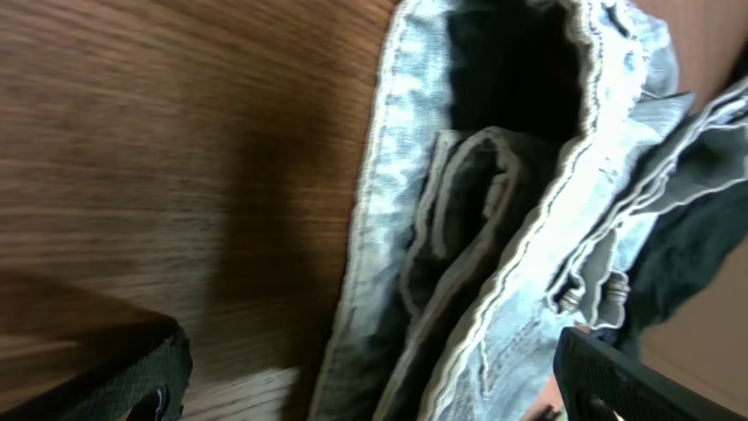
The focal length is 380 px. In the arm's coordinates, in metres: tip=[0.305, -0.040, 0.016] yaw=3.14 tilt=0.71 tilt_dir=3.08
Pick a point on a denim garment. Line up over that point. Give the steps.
Denim garment: at (523, 153)
Where the gripper would land: (300, 277)
Offset right in the image ≈ 0.053 m
Offset up in the image ≈ 0.039 m
Image right, in the arm's axes = (cos(yaw), sin(yaw)) = (cos(3.14), sin(3.14)) = (-1.000, 0.002)
Image up, in the arm's axes = (-sin(yaw), cos(yaw)) = (-0.002, -1.000)
Move = offset right * image right + offset up * image up = 0.053 * (-1.000, 0.002) + 0.039 * (-0.002, -1.000) = (-0.053, -0.039) m
New position = tip + move = (0.305, -0.040) + (-0.053, -0.039) = (0.252, -0.079) m
Distance to move = sqrt((-0.053)^2 + (-0.039)^2) = 0.066 m
Lined up before moving (within 0.02 m)? 0.066 >= 0.02, so no
